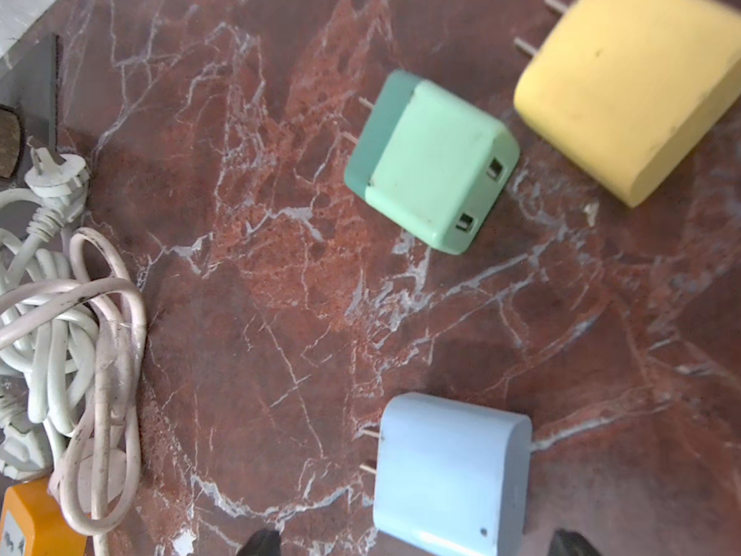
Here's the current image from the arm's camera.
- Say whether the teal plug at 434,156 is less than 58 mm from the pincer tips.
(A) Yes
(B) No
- B
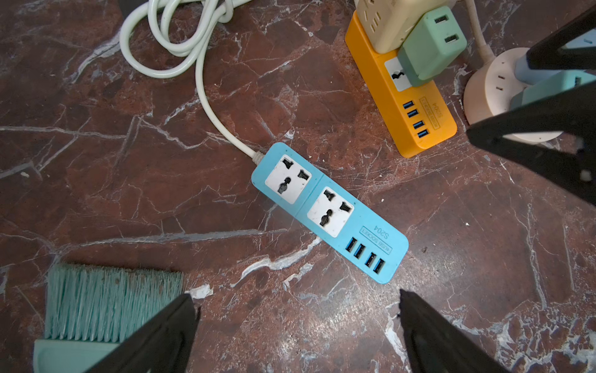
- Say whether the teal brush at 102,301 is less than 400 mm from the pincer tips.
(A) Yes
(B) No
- A
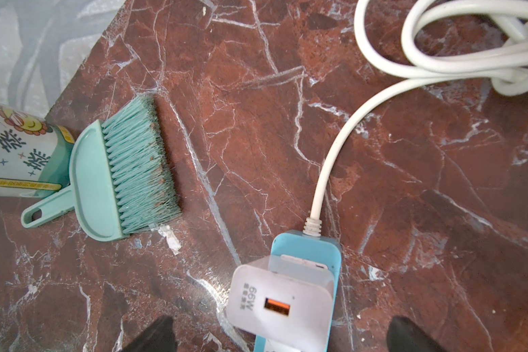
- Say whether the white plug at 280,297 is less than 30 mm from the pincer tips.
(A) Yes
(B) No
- A
